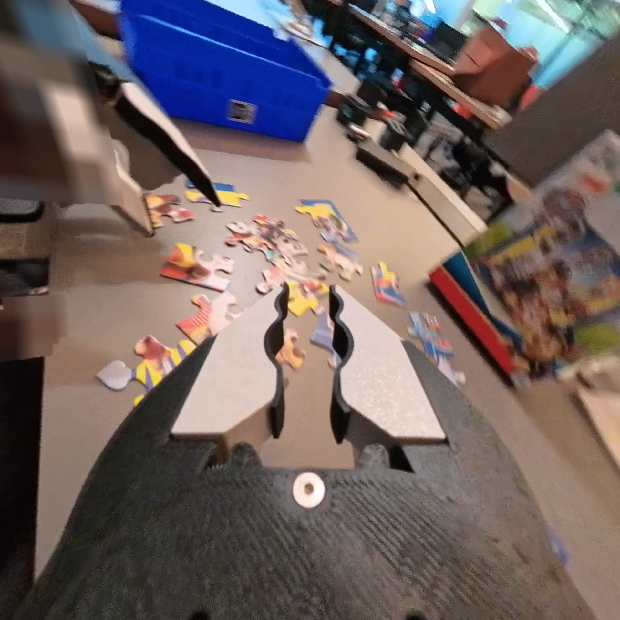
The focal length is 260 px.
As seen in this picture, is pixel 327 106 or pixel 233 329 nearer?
pixel 233 329

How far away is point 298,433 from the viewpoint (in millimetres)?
202

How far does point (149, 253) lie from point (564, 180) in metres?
0.433

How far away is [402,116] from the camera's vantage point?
2530mm

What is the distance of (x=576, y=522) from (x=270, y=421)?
1.156ft

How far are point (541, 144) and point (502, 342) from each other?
0.271 metres

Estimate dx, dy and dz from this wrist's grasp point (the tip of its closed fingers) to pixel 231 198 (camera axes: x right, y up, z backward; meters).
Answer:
(-0.101, 0.129, -0.182)

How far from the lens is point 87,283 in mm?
211

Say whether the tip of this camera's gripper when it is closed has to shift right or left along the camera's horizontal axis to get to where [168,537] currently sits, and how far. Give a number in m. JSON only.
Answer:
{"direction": "left", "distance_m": 0.024}

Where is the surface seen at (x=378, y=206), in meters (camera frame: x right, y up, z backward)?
(0.125, 0.188, -0.472)

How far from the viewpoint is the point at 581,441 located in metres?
0.305

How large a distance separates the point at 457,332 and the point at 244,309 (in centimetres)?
27.7

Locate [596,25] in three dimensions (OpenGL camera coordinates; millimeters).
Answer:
(3995, 3955, -3622)

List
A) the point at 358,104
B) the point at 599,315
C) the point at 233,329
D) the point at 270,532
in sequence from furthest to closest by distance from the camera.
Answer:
the point at 358,104
the point at 599,315
the point at 233,329
the point at 270,532

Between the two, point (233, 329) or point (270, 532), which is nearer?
point (270, 532)

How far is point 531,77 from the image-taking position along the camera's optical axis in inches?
89.50

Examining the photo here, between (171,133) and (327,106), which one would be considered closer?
(171,133)

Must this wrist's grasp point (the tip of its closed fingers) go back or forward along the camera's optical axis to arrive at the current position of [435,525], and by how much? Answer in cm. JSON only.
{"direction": "back", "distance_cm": 10.7}

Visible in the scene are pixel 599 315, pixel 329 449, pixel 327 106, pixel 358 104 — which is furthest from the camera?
pixel 327 106

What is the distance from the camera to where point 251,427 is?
0.067 m

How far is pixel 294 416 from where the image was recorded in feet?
0.685

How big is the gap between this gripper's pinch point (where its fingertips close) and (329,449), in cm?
13.4

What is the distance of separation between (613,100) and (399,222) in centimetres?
26.9

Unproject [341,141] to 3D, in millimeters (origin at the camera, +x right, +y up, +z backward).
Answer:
(71, 380, -587)

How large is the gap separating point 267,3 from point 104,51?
56.16 inches

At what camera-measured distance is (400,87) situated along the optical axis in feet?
7.485

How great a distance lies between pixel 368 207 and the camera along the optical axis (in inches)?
17.91
